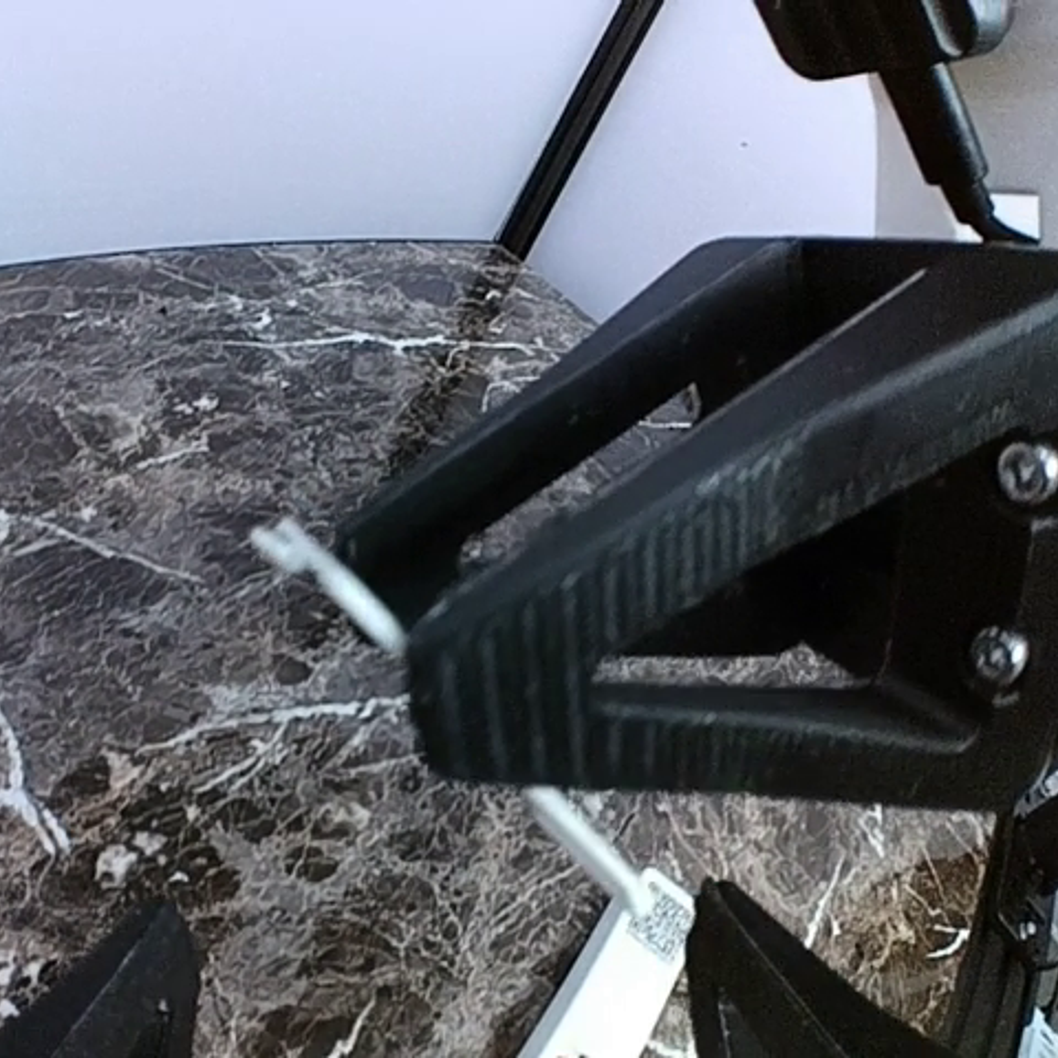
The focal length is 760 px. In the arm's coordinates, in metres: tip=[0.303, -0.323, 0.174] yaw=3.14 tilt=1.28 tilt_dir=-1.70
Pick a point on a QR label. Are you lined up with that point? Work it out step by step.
QR label: pixel (662, 931)
Where the gripper would land, going straight down: (444, 932)
Error right in the picture ≈ 0.153 m
Error up in the picture ≈ 0.055 m
Picture right, in the arm's axes = (cos(yaw), sin(yaw)) = (cos(3.14), sin(3.14)) = (-1.000, 0.002)
Picture up, in the arm's axes = (-sin(yaw), cos(yaw)) = (-0.002, -1.000)
Move = error right × picture right + error up × picture up = 0.153 × (-1.000, 0.002) + 0.055 × (-0.002, -1.000) = (-0.153, -0.055) m
Goal = tip + move = (0.303, -0.323) + (-0.153, -0.055) = (0.150, -0.378) m
Length of the move = √((-0.153)² + (-0.055)²) = 0.163 m
Lined up (within 0.02 m)? 0.163 ≥ 0.02, so no
